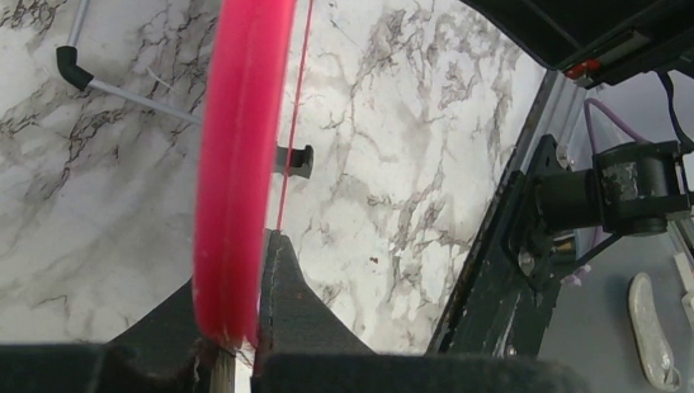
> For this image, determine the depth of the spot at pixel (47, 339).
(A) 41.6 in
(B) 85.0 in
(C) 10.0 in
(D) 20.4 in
C
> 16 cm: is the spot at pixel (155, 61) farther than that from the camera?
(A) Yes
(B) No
A
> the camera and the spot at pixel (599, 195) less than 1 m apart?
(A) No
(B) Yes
B
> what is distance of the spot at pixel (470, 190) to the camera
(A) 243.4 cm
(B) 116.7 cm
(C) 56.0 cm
C
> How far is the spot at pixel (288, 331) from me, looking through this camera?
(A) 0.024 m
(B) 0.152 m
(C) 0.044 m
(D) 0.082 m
D
